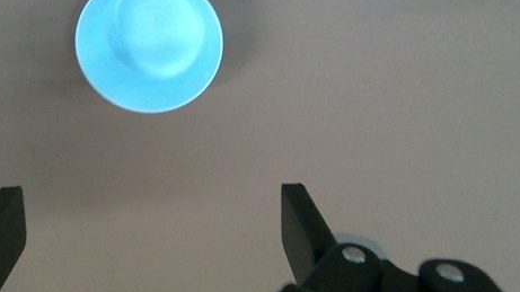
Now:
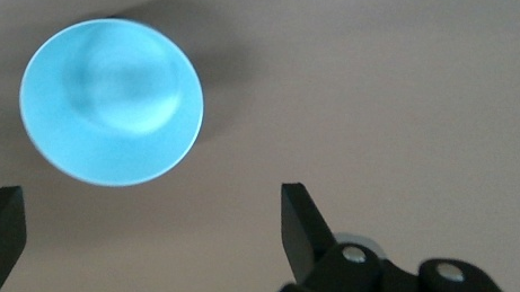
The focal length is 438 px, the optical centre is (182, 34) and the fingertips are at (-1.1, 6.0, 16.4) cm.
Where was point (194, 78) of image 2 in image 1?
[216, 26]
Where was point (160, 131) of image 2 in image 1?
[182, 75]
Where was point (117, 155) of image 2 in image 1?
[145, 91]
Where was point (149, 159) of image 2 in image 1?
[171, 95]
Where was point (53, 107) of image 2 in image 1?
[98, 49]
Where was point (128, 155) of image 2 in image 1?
[154, 91]
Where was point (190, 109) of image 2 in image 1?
[210, 57]
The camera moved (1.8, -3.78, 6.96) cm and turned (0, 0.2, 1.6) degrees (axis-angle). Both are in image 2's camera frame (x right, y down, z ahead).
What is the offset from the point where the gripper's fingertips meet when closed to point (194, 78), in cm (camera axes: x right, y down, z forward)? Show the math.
Same point in image 1: (216, 26)
Lens distortion: small
With the camera's turn undone = (216, 26) rotated by (0, -0.2, -1.6) degrees = (214, 25)
Disparity in y = 25 − 78 = -53 px
Pixels from centre = 25 − 34 = -9 px
Depth = (focal length × move down − pixels from centre × move ahead) ÷ disparity = (438 × (-3.78) − (-9) × 6.96) ÷ (-53) = (-1655.64 − (-62.64)) ÷ (-53) = -1593 ÷ (-53) = 30.1 cm
Right of the camera = (x − centre x) × depth ÷ focal length = (194 − 182) × 30.1 ÷ 438 = 0.8 cm
Down from the camera = (y − centre y) × depth ÷ focal length = (78 − 34) × 30.1 ÷ 438 = 3.0 cm
Offset = (right, down, depth) − fingertips = (0.8, 3.0, 30.1) − (-1.1, 6.0, 16.4) = (1.9, -3.0, 13.7) cm
Between the fingers? no
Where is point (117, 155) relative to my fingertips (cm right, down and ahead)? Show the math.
Same point in image 1: (145, 91)
Lens distortion: small
With the camera's turn undone = (145, 91) rotated by (0, -0.2, -1.6) degrees = (145, 92)
Disparity in y = 92 − 155 = -63 px
Pixels from centre = 92 − 34 = 58 px
Depth = (focal length × move down − pixels from centre × move ahead) ÷ disparity = (438 × (-3.78) − 58 × 6.96) ÷ (-63) = (-1655.64 − 403.68) ÷ (-63) = -2059.32 ÷ (-63) = 32.7 cm
Right of the camera = (x − centre x) × depth ÷ focal length = (117 − 182) × 32.7 ÷ 438 = -4.9 cm
Down from the camera = (y − centre y) × depth ÷ focal length = (155 − 34) × 32.7 ÷ 438 = 9.0 cm
Offset = (right, down, depth) − fingertips = (-4.9, 9.0, 32.7) − (-1.1, 6.0, 16.4) = (-3.8, 3.0, 16.3) cm
Between the fingers? no
